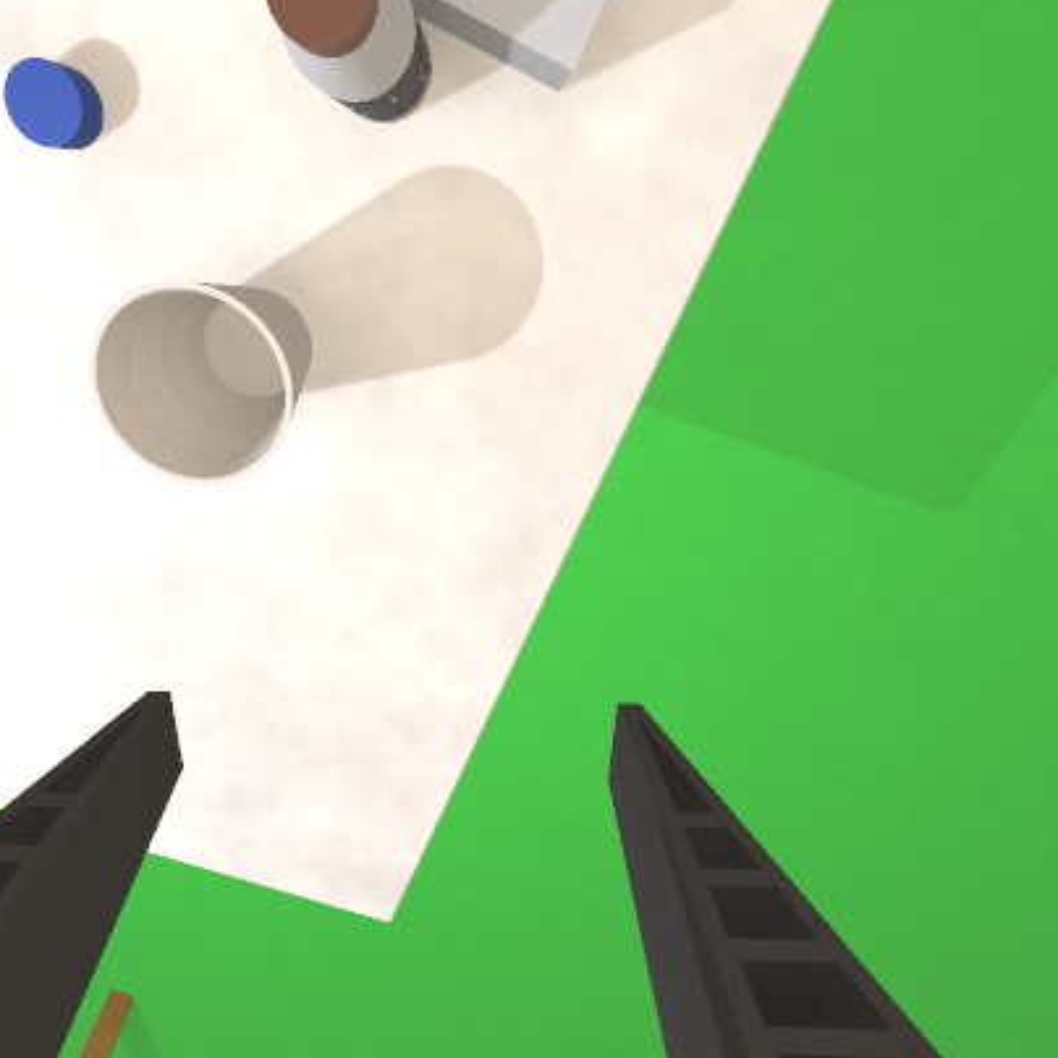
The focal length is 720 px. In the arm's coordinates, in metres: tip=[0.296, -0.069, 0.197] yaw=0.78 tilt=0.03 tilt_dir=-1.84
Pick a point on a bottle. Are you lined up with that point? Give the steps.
Bottle: at (341, 11)
Going straight down, the gripper lands at: (456, 359)
Offset right in the image ≈ -0.028 m
Offset up in the image ≈ 0.124 m
Image right, in the arm's axes = (cos(yaw), sin(yaw)) = (cos(0.78), sin(0.78)) = (0.711, 0.703)
Image up, in the arm's axes = (-sin(yaw), cos(yaw)) = (-0.703, 0.711)
Move = offset right · image right + offset up · image up = -0.028 · (0.711, 0.703) + 0.124 · (-0.703, 0.711) = (-0.107, 0.068) m
Goal = tip + move = (0.296, -0.069) + (-0.107, 0.068) = (0.189, -0.001) m
Length of the move = √((-0.107)² + 0.068²) = 0.127 m
Lined up (within 0.02 m)? 0.127 ≥ 0.02, so no
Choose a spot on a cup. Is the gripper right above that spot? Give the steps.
Cup: at (200, 378)
Going straight down, the gripper lands at: (456, 359)
Offset right in the image ≈ -0.130 m
Offset up in the image ≈ -0.008 m
Image right, in the arm's axes = (cos(yaw), sin(yaw)) = (cos(0.78), sin(0.78)) = (0.711, 0.703)
Image up, in the arm's axes = (-sin(yaw), cos(yaw)) = (-0.703, 0.711)
Move = offset right · image right + offset up · image up = -0.130 · (0.711, 0.703) + (-0.008) · (-0.703, 0.711) = (-0.087, -0.097) m
Goal = tip + move = (0.296, -0.069) + (-0.087, -0.097) = (0.209, -0.166) m
Length of the move = √((-0.087)² + (-0.097)²) = 0.130 m
Lined up (within 0.02 m)? 0.130 ≥ 0.02, so no
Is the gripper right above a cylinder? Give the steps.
Cylinder: at (53, 103)
Going straight down, the gripper lands at: (456, 359)
Offset right in the image ≈ -0.180 m
Offset up in the image ≈ 0.115 m
Image right, in the arm's axes = (cos(yaw), sin(yaw)) = (cos(0.78), sin(0.78)) = (0.711, 0.703)
Image up, in the arm's axes = (-sin(yaw), cos(yaw)) = (-0.703, 0.711)
Move = offset right · image right + offset up · image up = -0.180 · (0.711, 0.703) + 0.115 · (-0.703, 0.711) = (-0.209, -0.045) m
Goal = tip + move = (0.296, -0.069) + (-0.209, -0.045) = (0.087, -0.114) m
Length of the move = √((-0.209)² + (-0.045)²) = 0.214 m
Lined up (within 0.02 m)? 0.214 ≥ 0.02, so no
